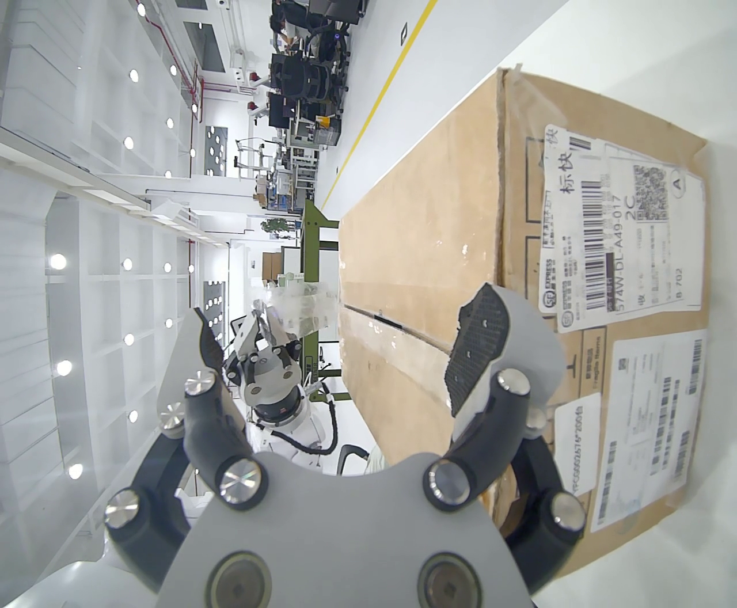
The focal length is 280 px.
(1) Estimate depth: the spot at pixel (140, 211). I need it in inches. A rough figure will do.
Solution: 182 inches.
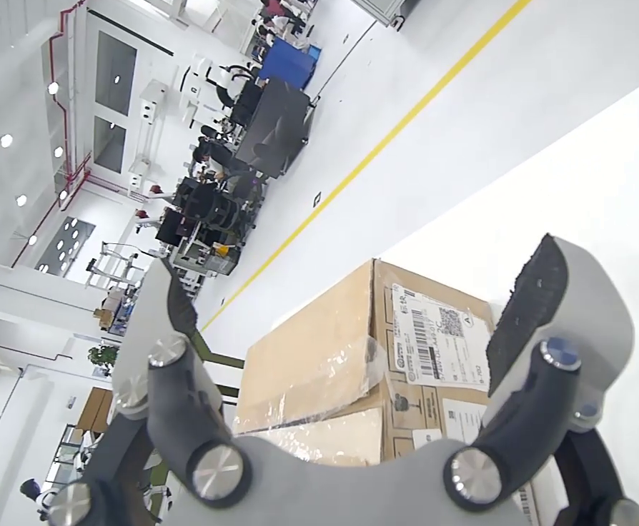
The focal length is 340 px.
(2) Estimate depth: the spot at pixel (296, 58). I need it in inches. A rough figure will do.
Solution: 157 inches.
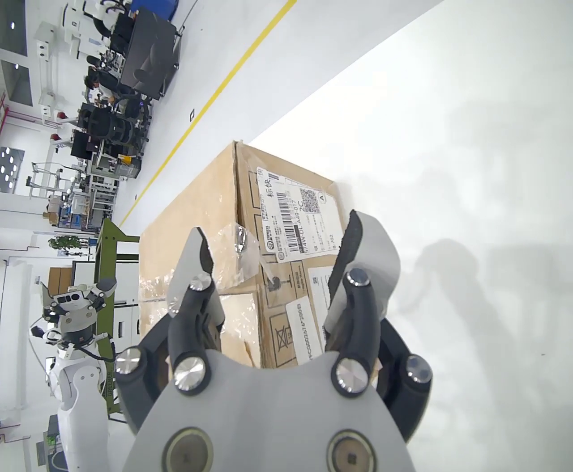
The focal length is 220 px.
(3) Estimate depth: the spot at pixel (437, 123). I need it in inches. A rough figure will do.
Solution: 8 inches.
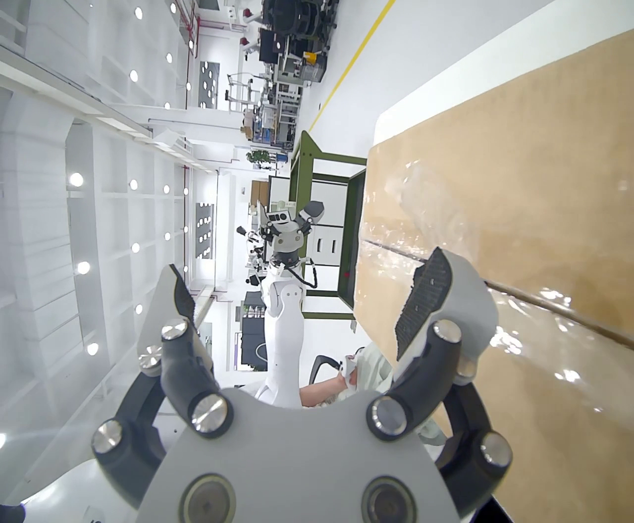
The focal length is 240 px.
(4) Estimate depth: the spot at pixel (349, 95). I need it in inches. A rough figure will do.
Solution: 90 inches.
